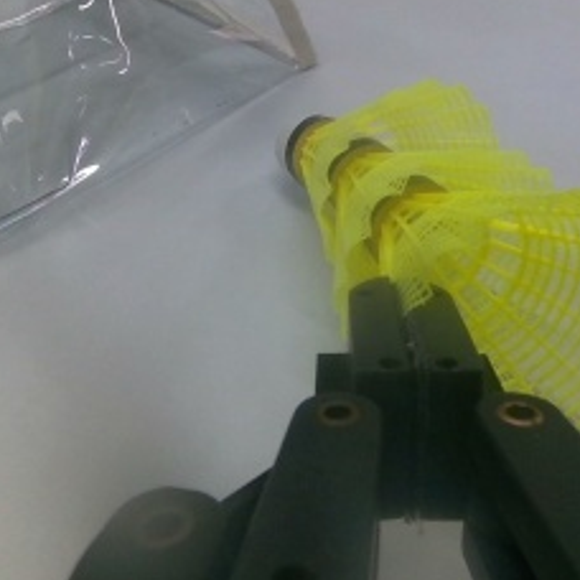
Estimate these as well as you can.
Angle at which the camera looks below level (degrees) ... 49°
